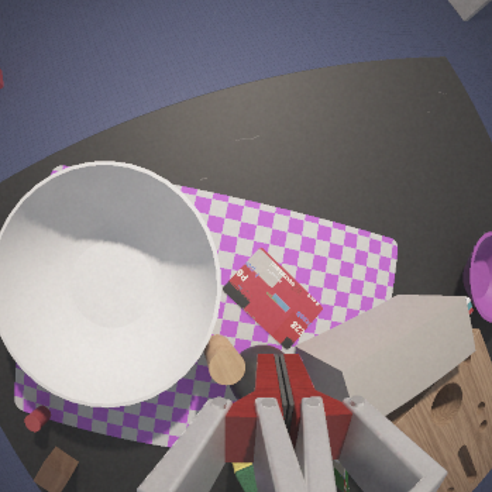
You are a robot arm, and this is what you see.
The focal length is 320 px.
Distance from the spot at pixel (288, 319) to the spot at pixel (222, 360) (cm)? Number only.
10.2
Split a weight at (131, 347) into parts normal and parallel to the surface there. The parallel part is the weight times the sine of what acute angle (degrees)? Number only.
39
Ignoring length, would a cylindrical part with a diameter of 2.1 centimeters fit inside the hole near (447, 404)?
yes
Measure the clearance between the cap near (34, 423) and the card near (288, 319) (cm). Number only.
21.0
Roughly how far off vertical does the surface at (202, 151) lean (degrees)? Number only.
90
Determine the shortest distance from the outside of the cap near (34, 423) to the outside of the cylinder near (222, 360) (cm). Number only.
16.7
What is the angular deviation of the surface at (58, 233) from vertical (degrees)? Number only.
46
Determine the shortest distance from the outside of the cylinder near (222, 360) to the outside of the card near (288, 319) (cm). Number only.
2.9
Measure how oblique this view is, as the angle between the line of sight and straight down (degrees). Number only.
13
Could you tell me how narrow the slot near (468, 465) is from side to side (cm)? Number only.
1.5
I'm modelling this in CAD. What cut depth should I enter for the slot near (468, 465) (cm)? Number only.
1.3
